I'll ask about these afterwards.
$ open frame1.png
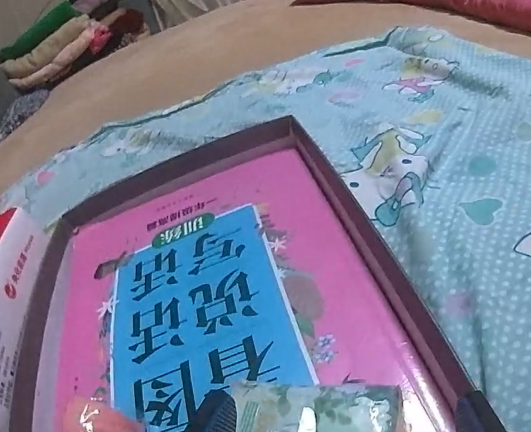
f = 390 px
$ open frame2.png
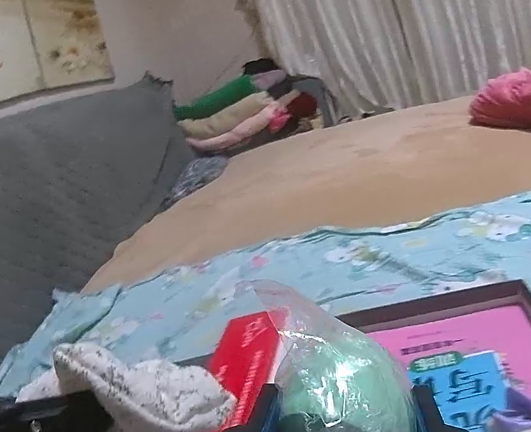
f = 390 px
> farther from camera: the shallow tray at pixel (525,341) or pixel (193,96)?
pixel (193,96)
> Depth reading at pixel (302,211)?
839mm
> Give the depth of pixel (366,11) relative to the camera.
2493mm
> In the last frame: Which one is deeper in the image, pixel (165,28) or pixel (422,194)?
pixel (165,28)
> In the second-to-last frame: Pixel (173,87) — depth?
656mm
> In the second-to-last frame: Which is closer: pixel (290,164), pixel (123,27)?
pixel (290,164)
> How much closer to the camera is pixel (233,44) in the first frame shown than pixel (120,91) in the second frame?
928mm
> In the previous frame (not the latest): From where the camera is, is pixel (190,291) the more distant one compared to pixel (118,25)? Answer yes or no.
no
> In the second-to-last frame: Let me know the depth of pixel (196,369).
188mm
